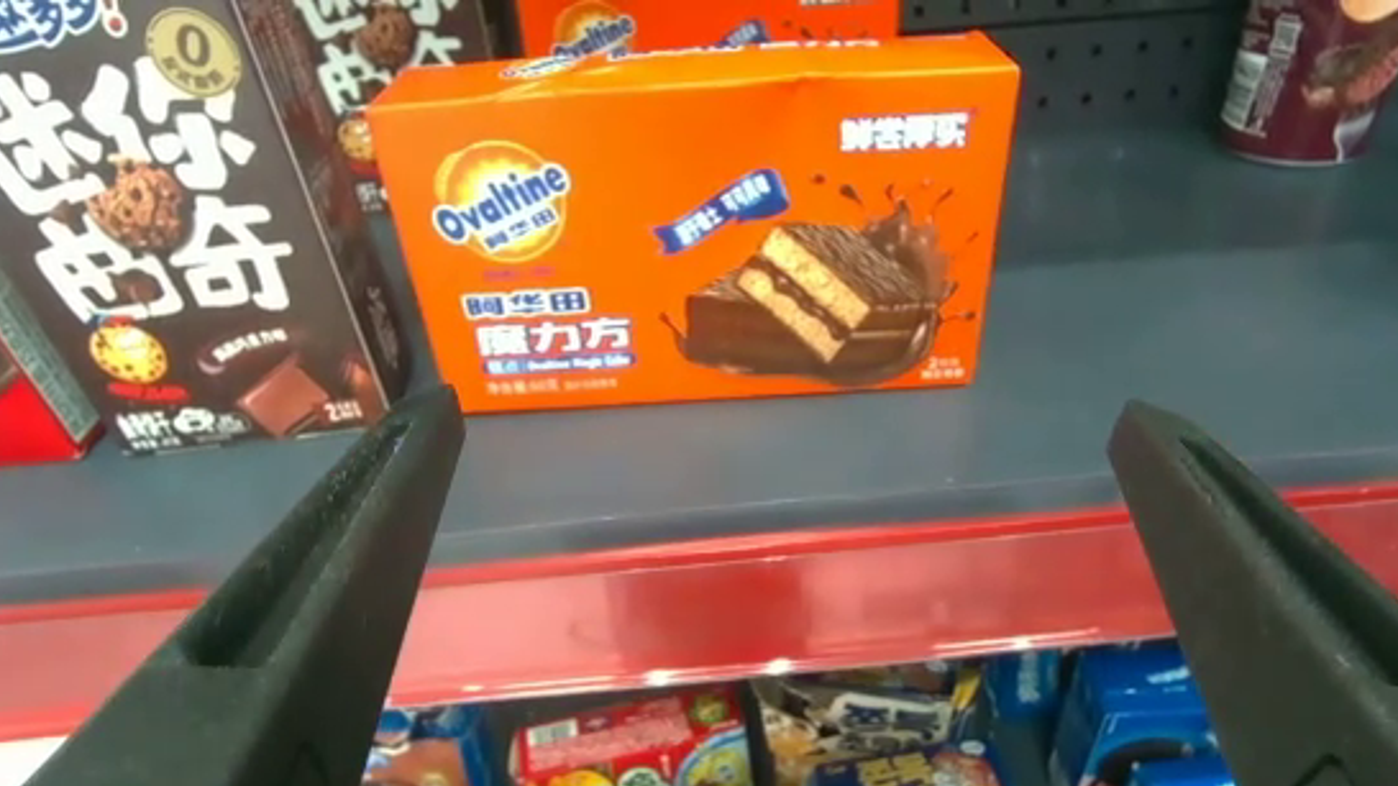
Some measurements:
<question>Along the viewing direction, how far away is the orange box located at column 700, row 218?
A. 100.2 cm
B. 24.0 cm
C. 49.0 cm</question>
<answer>B</answer>
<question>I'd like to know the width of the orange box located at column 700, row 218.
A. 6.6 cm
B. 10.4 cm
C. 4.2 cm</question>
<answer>B</answer>
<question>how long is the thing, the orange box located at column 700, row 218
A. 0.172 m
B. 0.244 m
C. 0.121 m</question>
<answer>A</answer>
